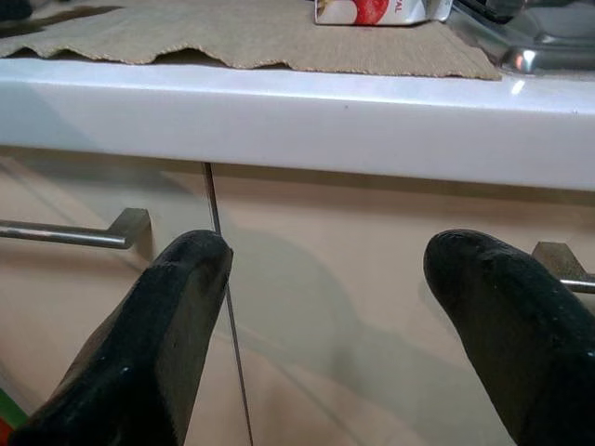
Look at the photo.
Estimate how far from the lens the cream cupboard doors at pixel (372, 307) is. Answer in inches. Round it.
around 10 inches
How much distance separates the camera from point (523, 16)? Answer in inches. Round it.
around 8 inches
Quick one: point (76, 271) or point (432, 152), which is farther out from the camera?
point (76, 271)
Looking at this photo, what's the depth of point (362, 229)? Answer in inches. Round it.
around 8 inches
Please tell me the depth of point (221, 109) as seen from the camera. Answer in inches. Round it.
around 7 inches
